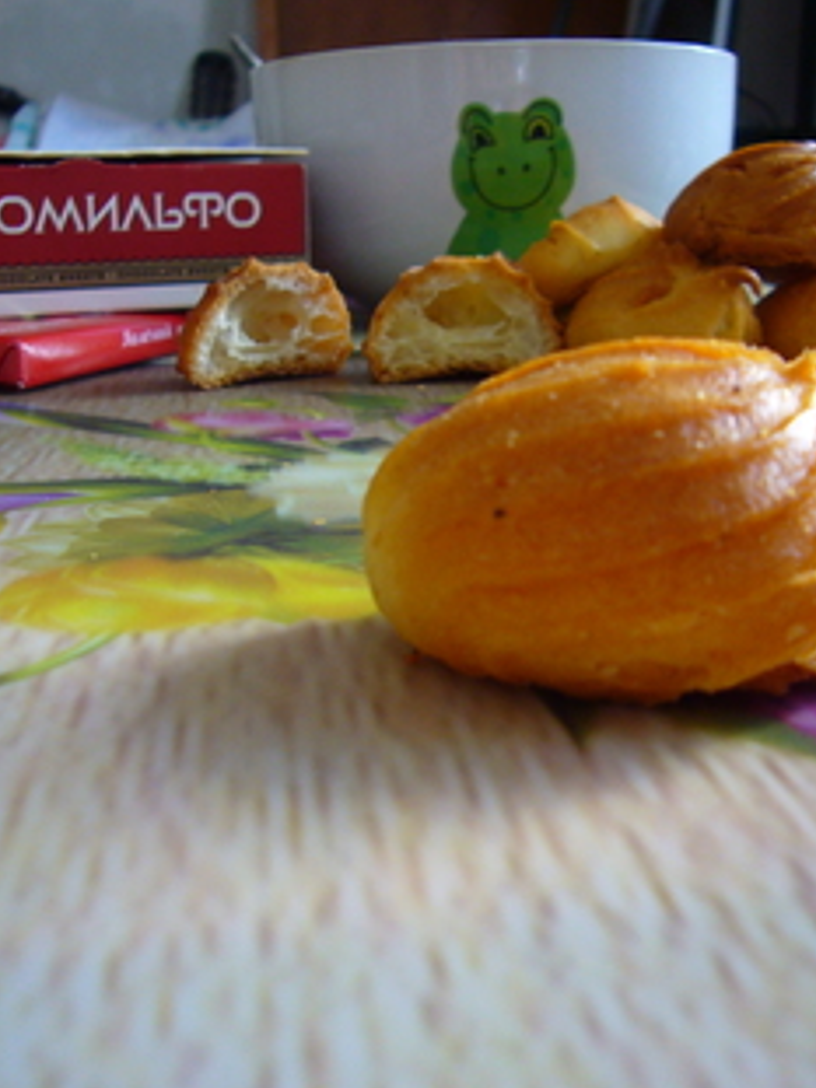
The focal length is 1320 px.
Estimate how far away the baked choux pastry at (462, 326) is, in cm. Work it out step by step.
Edges: (363, 339), (558, 321)
Real size ≈ 4.4 cm
Size in the image = √((558 - 363)² + (339 - 321)²) = 196 px
Distance from the camera = focal length × real size / size in the image = 1320 × 4.4 / 196 = 29.6 cm
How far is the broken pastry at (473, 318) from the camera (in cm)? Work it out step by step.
Edges: (362, 343), (558, 325)
Real size ≈ 4.5 cm
Size in the image = √((558 - 362)² + (343 - 325)²) = 197 px
Distance from the camera = focal length × real size / size in the image = 1320 × 4.5 / 197 = 30.2 cm
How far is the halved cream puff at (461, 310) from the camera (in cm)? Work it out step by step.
Edges: (363, 340), (558, 322)
Real size ≈ 4.4 cm
Size in the image = √((558 - 363)² + (340 - 322)²) = 196 px
Distance from the camera = focal length × real size / size in the image = 1320 × 4.4 / 196 = 29.6 cm
